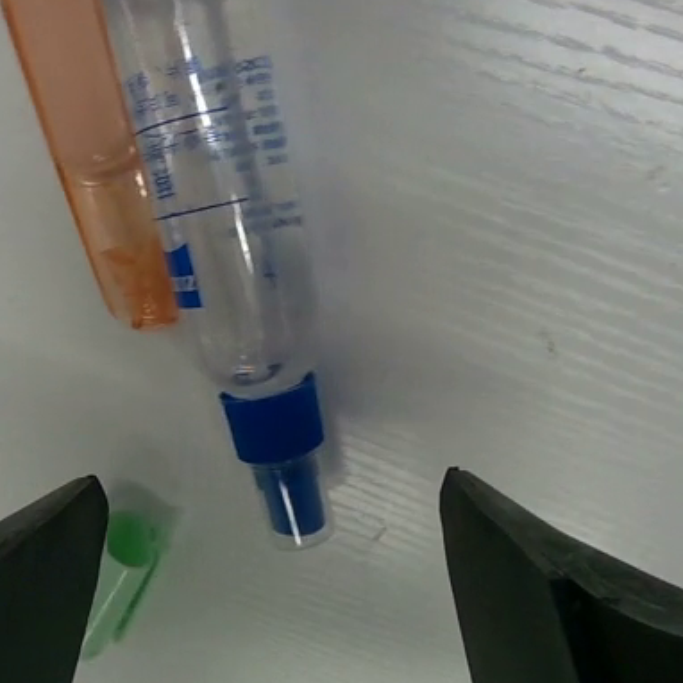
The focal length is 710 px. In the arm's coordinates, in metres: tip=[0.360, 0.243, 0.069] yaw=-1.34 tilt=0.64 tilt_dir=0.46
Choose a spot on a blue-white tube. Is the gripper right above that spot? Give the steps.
Blue-white tube: pixel (222, 195)
Where the gripper would land: (289, 456)
Offset right in the picture ≈ -0.013 m
Offset up in the picture ≈ 0.060 m
Picture right, in the arm's axes = (cos(yaw), sin(yaw)) = (cos(-1.34), sin(-1.34)) = (0.229, -0.973)
Picture up, in the arm's axes = (-sin(yaw), cos(yaw)) = (0.973, 0.229)
Move = offset right × picture right + offset up × picture up = -0.013 × (0.229, -0.973) + 0.060 × (0.973, 0.229) = (0.055, 0.026) m
New position = tip + move = (0.360, 0.243) + (0.055, 0.026) = (0.415, 0.269) m
Length of the move = √(0.055² + 0.026²) = 0.061 m
Lined up (within 0.02 m)? 0.061 ≥ 0.02, so no
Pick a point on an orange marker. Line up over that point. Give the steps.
Orange marker: pixel (88, 160)
Where the gripper would land: (289, 456)
Offset right in the picture ≈ -0.048 m
Offset up in the picture ≈ 0.070 m
Picture right, in the arm's axes = (cos(yaw), sin(yaw)) = (cos(-1.34), sin(-1.34)) = (0.229, -0.973)
Picture up, in the arm's axes = (-sin(yaw), cos(yaw)) = (0.973, 0.229)
Move = offset right × picture right + offset up × picture up = -0.048 × (0.229, -0.973) + 0.070 × (0.973, 0.229) = (0.057, 0.063) m
New position = tip + move = (0.360, 0.243) + (0.057, 0.063) = (0.417, 0.306) m
Length of the move = √(0.057² + 0.063²) = 0.085 m
Lined up before moving (within 0.02 m)? 0.085 ≥ 0.02, so no
